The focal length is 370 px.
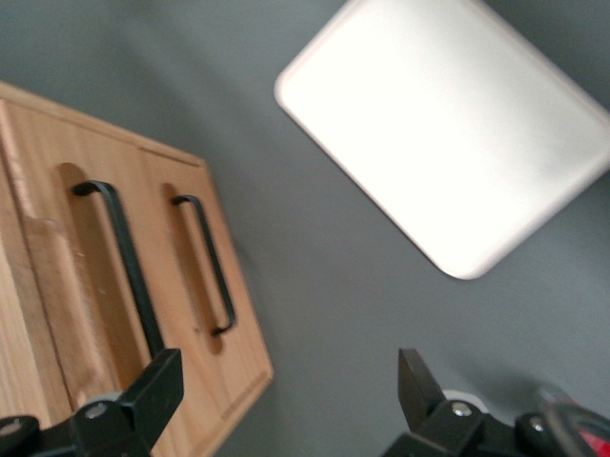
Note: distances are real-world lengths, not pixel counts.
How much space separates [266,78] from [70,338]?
431mm

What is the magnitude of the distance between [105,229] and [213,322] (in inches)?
6.85

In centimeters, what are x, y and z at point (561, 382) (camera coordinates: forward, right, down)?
(46.3, 32.2, 19.6)

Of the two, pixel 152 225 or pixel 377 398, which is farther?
pixel 377 398

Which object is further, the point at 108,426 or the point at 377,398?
the point at 377,398

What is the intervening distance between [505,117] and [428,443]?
0.498m

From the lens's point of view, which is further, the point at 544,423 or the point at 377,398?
the point at 377,398

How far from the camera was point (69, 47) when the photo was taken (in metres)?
0.616

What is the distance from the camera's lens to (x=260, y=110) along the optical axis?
21.52 inches

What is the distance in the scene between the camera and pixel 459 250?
488 mm

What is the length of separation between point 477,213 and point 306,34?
1.143 feet

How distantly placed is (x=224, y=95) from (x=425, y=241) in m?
0.367

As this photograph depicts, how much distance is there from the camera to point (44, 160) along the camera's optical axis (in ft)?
0.893

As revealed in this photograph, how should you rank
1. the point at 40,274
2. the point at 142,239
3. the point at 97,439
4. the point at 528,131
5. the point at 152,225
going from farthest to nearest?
the point at 528,131
the point at 152,225
the point at 142,239
the point at 40,274
the point at 97,439

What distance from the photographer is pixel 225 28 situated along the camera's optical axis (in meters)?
0.556

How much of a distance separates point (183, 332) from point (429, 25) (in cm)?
49.4

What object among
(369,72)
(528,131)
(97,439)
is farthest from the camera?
(369,72)

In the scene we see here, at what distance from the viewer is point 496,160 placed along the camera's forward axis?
0.477m

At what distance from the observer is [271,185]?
1.789 ft

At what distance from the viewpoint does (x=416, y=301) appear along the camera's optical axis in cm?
50.2

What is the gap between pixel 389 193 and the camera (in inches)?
19.95

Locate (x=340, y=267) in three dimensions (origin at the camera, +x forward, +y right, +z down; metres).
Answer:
(0.524, 0.045, 0.054)

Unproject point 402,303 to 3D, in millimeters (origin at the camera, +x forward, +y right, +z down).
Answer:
(506, 129, 102)
